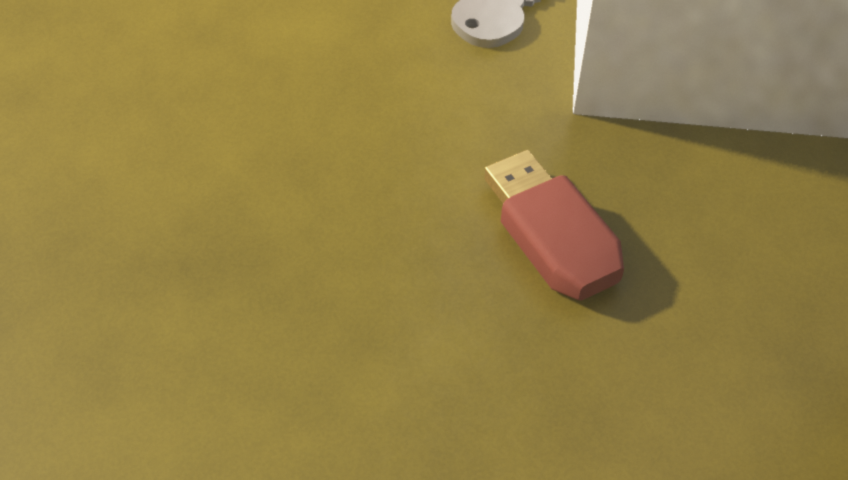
From this vantage point, how far off is the key at x=489, y=21?
A. 15.9 cm
B. 29.0 cm
B
Give me the depth of the spot at pixel x=171, y=227.
A. 25.0 cm
B. 15.7 cm
C. 39.6 cm
D. 62.8 cm
A
Do you think the spot at pixel x=578, y=7 or the spot at pixel x=822, y=55 is closer to the camera?
A. the spot at pixel x=822, y=55
B. the spot at pixel x=578, y=7
A
